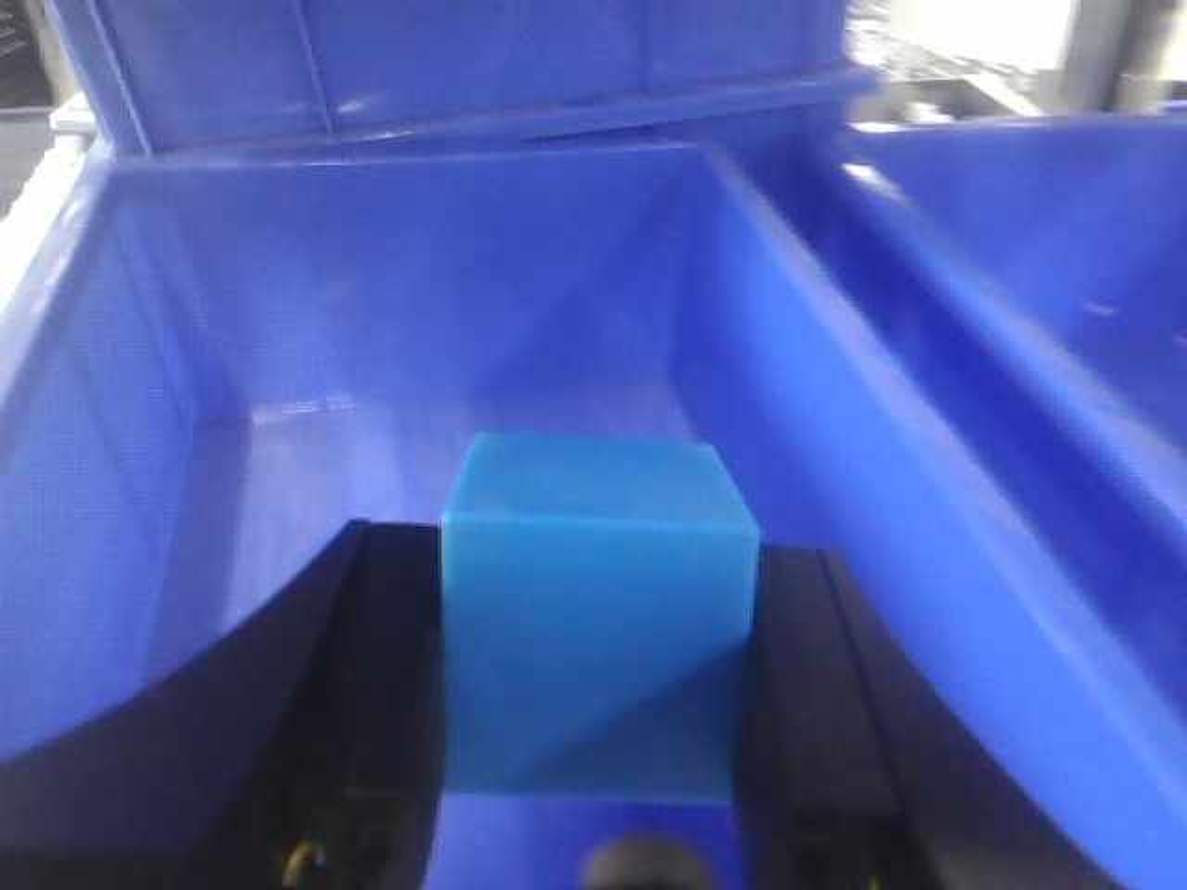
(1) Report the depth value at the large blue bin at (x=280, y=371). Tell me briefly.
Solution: The large blue bin at (x=280, y=371) is at a depth of 560 millimeters.
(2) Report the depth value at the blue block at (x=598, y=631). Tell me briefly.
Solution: The blue block at (x=598, y=631) is at a depth of 98 millimeters.
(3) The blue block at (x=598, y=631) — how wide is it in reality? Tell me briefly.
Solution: A gripper closing on the blue block at (x=598, y=631) needs an opening of about 33 millimeters.
